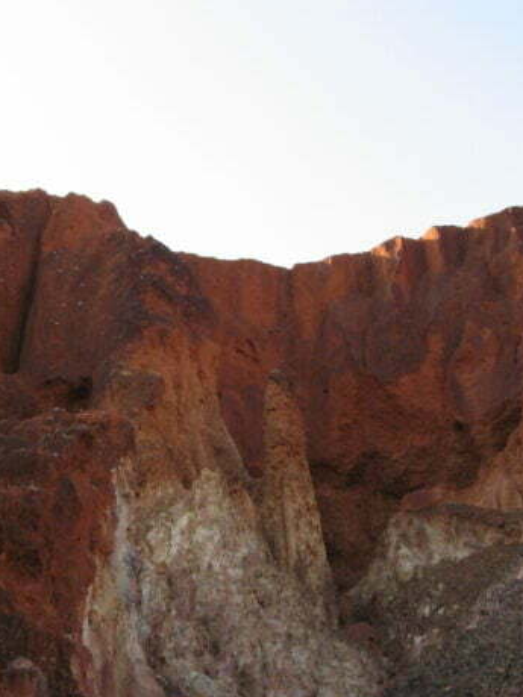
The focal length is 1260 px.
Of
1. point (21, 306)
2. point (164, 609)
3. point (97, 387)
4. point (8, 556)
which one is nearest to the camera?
point (8, 556)

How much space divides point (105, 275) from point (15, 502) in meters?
15.1

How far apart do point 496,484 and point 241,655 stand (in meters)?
9.02

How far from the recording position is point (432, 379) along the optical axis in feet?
96.1

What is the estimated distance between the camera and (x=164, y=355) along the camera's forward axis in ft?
81.5

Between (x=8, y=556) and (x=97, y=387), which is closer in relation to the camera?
(x=8, y=556)

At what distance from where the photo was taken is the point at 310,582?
23.7 meters

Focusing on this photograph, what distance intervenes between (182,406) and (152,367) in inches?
38.5

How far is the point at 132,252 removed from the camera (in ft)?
90.3

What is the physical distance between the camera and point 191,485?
22793 millimetres

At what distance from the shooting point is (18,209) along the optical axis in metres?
30.2

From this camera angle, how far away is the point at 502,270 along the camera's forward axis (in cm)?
3095

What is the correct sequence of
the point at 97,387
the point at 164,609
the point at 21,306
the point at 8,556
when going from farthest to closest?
the point at 21,306 → the point at 97,387 → the point at 164,609 → the point at 8,556

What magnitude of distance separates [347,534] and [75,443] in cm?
1477

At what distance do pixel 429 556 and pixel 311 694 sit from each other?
5744 millimetres

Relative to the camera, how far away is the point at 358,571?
87.0ft

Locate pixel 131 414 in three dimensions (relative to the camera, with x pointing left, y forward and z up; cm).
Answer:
(240, 2310, -122)

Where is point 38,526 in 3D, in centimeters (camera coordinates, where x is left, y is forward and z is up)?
(224, 1254, -179)

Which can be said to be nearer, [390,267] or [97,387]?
[97,387]

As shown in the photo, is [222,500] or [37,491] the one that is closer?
[37,491]

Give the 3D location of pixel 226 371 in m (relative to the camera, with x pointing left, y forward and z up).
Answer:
(0.82, 29.35, -0.55)

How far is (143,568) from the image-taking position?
20.8 meters

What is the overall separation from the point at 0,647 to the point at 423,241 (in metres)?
23.5
